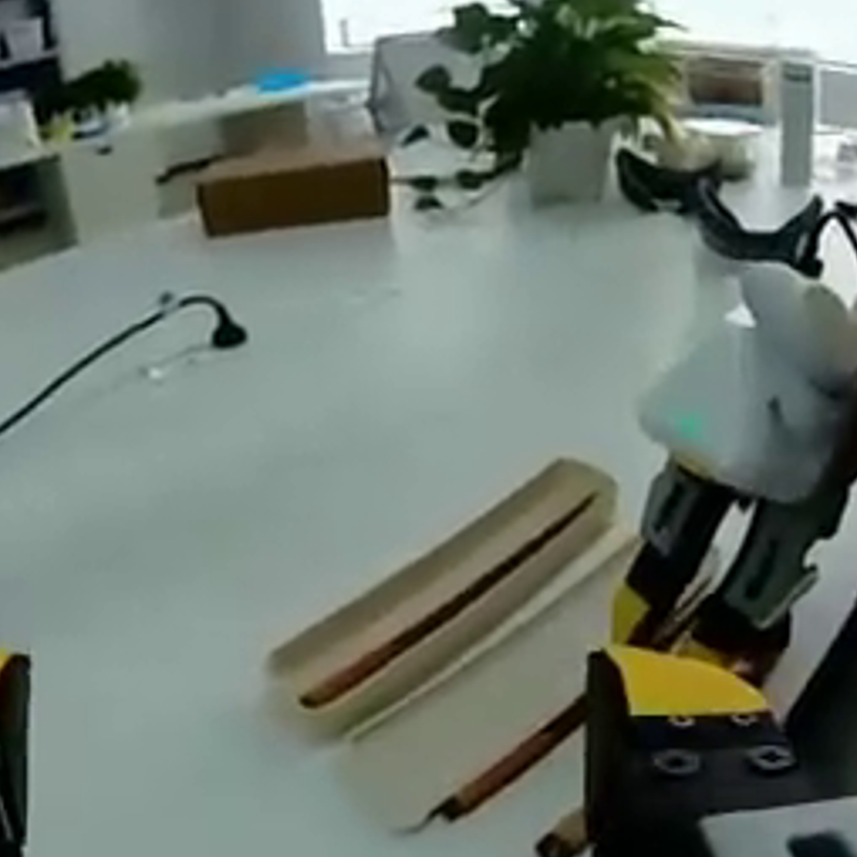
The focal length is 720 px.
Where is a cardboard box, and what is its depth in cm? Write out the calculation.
Location: (301, 187)
Edges: (196, 198), (387, 175)
Span in the image = √((387 - 196)² + (198 - 175)²) = 192 px
Physical span ≈ 30.1 cm
Depth = focal length · physical span / span in the image = 720 · 30.1 / 192 = 112.9 cm
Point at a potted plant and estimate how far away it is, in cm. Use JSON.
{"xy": [571, 62], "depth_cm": 99.5}
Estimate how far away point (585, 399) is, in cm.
55.1
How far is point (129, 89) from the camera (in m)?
3.34
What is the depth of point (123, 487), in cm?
52.1
